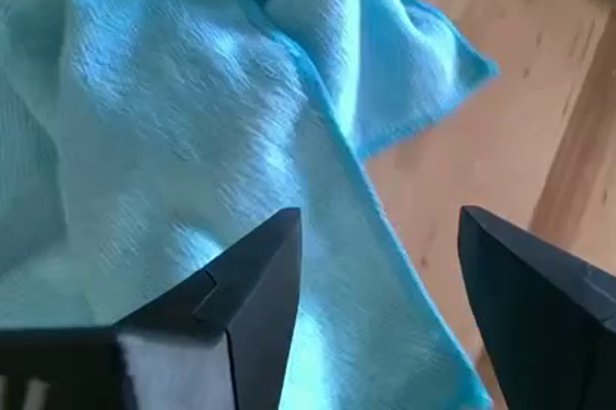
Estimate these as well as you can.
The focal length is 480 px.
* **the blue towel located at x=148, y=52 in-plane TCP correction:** left 2.7 in; up 1.2 in
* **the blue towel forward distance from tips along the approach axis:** 2.0 in
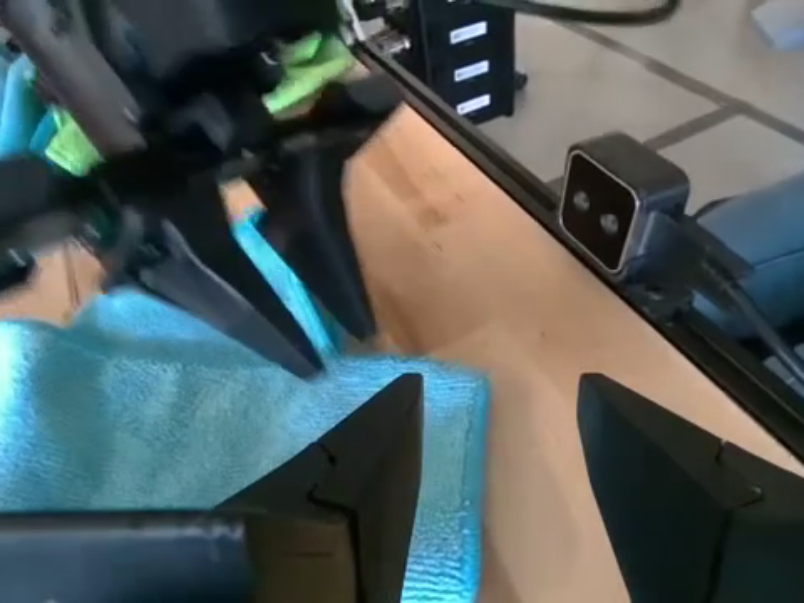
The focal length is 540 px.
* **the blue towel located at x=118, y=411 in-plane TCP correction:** left 5.5 in; down 2.0 in
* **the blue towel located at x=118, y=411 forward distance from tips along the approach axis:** 3.1 in
